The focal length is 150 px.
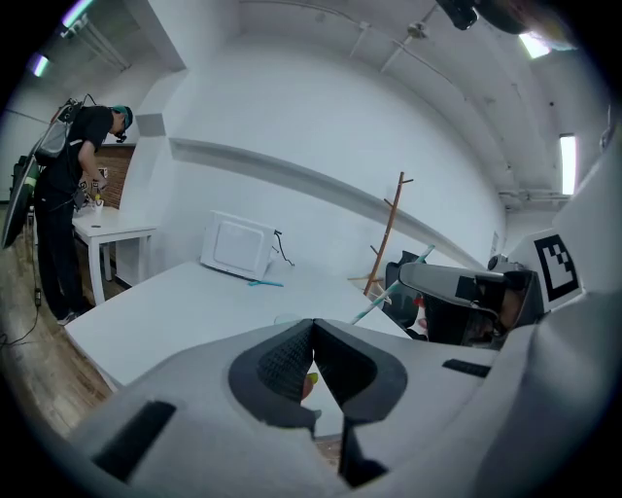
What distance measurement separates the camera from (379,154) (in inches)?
42.19

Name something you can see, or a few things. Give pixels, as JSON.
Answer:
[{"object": "straw", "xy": [389, 291]}]

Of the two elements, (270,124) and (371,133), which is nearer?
(270,124)

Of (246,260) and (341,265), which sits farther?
(341,265)

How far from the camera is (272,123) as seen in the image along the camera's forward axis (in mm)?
897

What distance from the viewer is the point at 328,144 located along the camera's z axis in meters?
0.994

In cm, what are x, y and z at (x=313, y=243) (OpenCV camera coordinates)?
(2.2, -3.5, 122.5)

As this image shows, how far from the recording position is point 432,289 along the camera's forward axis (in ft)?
0.336

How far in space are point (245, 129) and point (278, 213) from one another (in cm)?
70.9

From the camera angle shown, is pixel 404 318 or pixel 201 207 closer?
pixel 201 207

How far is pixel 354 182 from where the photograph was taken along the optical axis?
1.067 meters

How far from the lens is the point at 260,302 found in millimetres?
487

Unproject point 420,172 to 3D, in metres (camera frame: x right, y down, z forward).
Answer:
(1.090, -0.750, 1.166)

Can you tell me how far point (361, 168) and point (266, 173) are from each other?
76.3 cm

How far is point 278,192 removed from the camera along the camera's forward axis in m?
1.125

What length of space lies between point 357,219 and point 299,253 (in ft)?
1.936

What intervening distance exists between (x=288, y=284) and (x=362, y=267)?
0.853 m

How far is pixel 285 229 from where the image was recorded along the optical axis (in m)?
1.172
